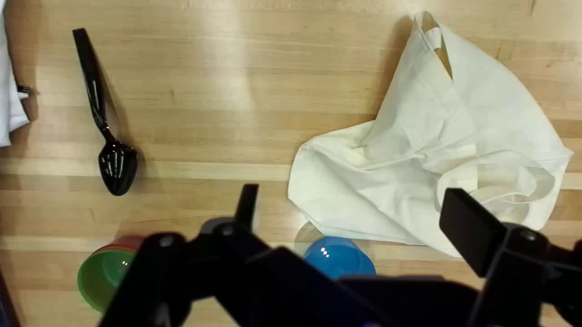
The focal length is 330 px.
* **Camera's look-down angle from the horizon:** 71°
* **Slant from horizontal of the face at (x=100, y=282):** 71°
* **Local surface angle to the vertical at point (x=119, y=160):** 78°
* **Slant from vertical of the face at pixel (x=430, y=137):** 87°
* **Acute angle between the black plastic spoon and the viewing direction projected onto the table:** 6°
